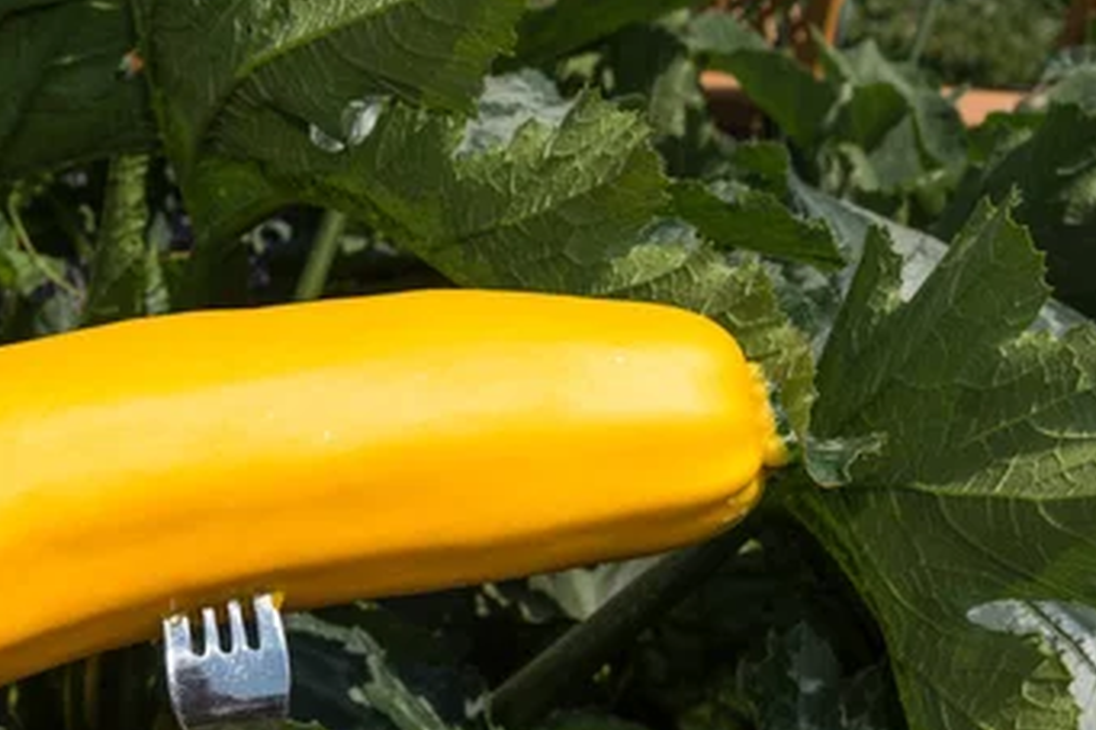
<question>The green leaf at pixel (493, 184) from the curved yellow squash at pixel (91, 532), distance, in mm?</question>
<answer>162 millimetres.</answer>
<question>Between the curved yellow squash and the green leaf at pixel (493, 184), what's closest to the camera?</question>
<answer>The curved yellow squash.</answer>
